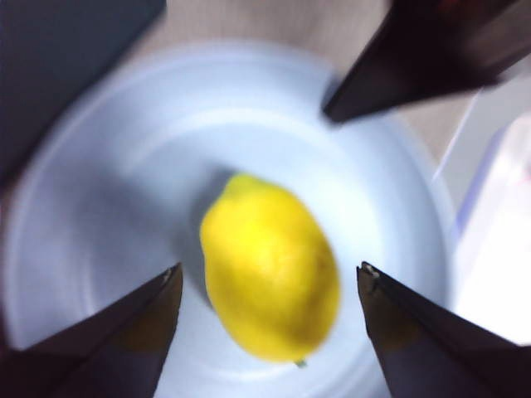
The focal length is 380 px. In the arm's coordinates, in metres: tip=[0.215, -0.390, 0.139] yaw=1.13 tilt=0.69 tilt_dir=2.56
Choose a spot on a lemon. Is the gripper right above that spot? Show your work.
Lemon: at (271, 277)
Spot straight below the gripper: (264, 284)
Offset right in the image ≈ 0.003 m
Offset up in the image ≈ 0.003 m
Image right, in the arm's axes = (cos(yaw), sin(yaw)) = (cos(1.13), sin(1.13)) = (0.427, 0.904)
Image up, in the arm's axes = (-sin(yaw), cos(yaw)) = (-0.904, 0.427)
Move = offset right * image right + offset up * image up = 0.003 * (0.427, 0.904) + 0.003 * (-0.904, 0.427) = (-0.001, 0.004) m
Goal = tip + move = (0.215, -0.390) + (-0.001, 0.004) = (0.214, -0.386) m
Length of the move = sqrt((-0.001)^2 + 0.004^2) = 0.004 m
Lined up (within 0.02 m)? 0.004 < 0.02, so yes
